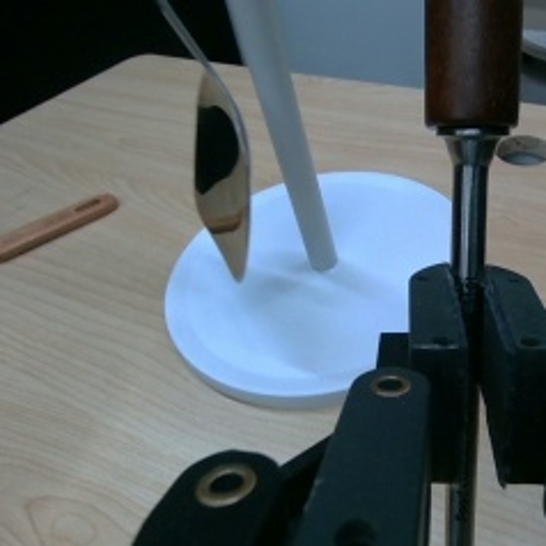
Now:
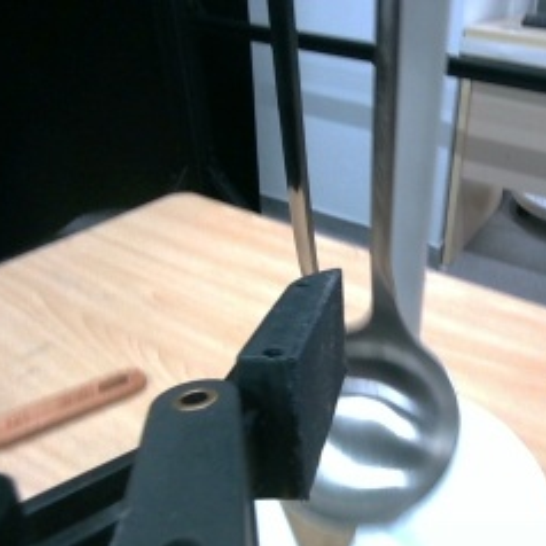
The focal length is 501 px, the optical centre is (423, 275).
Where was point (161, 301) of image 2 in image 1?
[127, 143]
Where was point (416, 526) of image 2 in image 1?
[349, 269]
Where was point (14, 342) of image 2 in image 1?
[2, 190]
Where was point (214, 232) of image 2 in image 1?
[173, 83]
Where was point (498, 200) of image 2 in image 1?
hidden
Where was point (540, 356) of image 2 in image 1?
hidden
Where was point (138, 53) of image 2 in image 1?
out of view
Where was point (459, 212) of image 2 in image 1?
hidden
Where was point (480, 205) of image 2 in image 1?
hidden
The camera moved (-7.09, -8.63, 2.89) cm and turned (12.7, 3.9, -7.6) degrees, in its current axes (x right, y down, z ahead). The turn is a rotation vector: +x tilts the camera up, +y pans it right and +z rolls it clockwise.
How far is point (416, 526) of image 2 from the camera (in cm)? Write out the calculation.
Same point in image 1: (349, 269)
Lens distortion: small
Corrected for the turn = (349, 269) rotated by (-12.7, -3.9, 7.6) degrees = (306, 369)
Disparity in y = 369 − 526 = -157 px
Pixels from centre = 369 − 275 = 94 px
Depth = (focal length × move down − pixels from centre × move ahead) / disparity = (501 × (-8.63) − 94 × 2.89) / (-157) = (-4323.63 − 271.66) / (-157) = -4595.29 / (-157) = 29.3 cm
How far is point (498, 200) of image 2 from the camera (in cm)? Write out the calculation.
Same point in image 1: hidden, so can't triangulate
Depth by eye ≈ 205.0 cm
